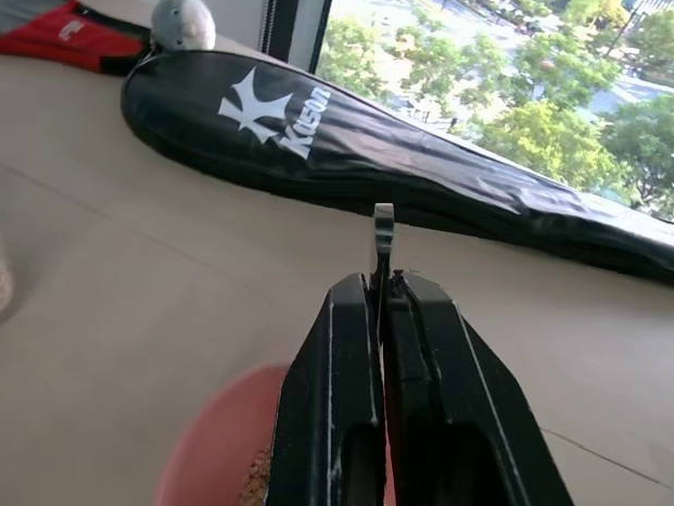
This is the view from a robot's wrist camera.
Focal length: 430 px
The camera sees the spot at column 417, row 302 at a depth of 7.5 cm.
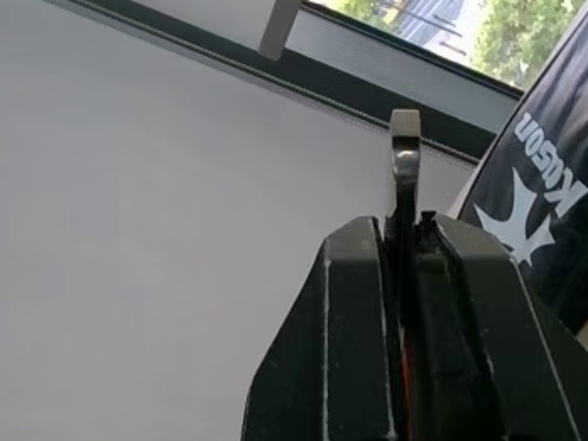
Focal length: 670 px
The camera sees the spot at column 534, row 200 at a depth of 42.4 cm.
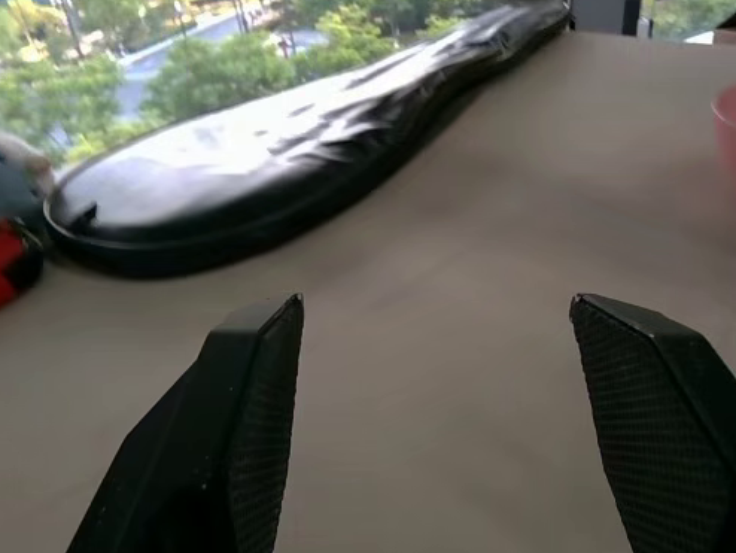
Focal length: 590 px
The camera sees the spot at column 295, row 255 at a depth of 33.2 cm.
